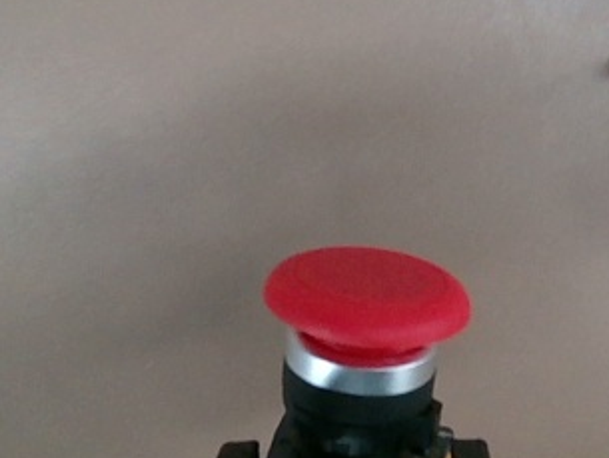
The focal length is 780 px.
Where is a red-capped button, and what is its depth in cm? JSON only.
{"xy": [366, 305], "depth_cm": 13.9}
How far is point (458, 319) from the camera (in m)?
0.142
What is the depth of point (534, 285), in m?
0.332
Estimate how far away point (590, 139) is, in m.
0.317
